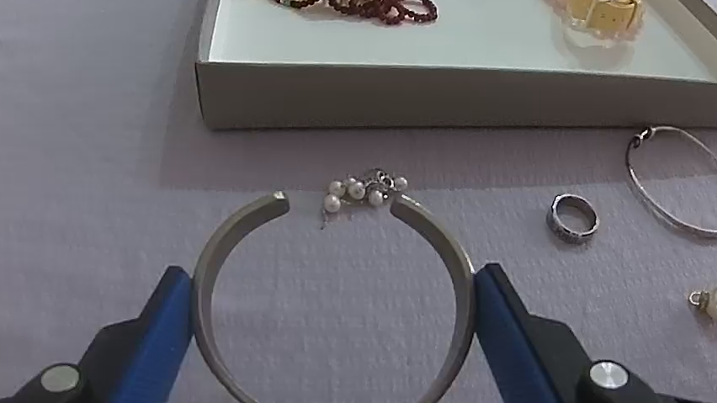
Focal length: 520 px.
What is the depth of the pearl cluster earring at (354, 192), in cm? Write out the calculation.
Physical size ~ 3.4 cm
Edge pixels: (323, 200), (407, 181)
Size in the image = sqrt((407 - 323)**2 + (200 - 181)**2) = 86 px
Distance = focal length * physical size / size in the image = 520 * 3.4 / 86 = 20.6 cm
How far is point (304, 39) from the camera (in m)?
0.27
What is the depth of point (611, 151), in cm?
22.3
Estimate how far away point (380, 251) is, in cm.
17.9
